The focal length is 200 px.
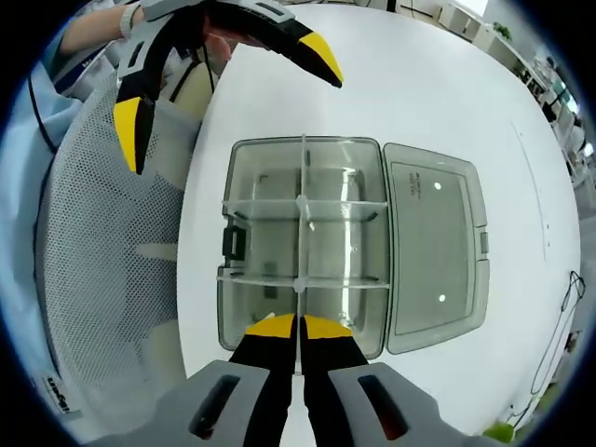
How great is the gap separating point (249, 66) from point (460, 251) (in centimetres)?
36.7

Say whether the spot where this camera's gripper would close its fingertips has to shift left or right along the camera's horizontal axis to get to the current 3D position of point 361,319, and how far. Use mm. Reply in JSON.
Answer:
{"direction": "right", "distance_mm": 50}

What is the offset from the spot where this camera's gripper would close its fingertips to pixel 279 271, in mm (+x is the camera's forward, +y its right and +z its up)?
(42, -20, 24)

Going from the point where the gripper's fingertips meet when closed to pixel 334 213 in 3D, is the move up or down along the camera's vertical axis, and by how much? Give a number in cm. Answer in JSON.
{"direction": "up", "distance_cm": 7.2}

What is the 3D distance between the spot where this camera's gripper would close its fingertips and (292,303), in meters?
0.037

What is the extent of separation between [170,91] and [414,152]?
6.720ft

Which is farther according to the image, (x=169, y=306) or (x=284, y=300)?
(x=169, y=306)

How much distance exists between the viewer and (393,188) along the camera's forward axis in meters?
0.140

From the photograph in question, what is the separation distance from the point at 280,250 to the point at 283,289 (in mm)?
33

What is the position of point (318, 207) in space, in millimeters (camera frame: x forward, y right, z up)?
(132, 13, 14)

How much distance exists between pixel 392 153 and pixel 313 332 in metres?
0.142

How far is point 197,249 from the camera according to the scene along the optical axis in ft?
0.592

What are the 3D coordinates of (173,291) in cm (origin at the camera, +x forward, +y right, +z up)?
(22.6, -17.5, -9.0)

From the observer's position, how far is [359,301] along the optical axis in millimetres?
154

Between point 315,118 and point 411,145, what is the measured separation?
0.110m

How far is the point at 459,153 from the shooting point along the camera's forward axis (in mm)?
170

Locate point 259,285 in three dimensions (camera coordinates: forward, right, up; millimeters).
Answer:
(166, -35, -51)

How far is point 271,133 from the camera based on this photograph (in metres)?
0.195

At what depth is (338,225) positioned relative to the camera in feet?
0.554

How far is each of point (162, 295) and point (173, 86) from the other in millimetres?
2001

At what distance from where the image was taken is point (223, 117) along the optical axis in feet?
0.683

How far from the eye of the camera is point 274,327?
0.292ft

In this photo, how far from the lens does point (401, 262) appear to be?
131 millimetres

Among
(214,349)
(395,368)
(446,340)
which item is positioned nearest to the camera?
(446,340)

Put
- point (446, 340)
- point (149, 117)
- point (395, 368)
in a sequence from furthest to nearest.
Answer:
point (395, 368)
point (446, 340)
point (149, 117)

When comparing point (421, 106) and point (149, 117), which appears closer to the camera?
point (149, 117)
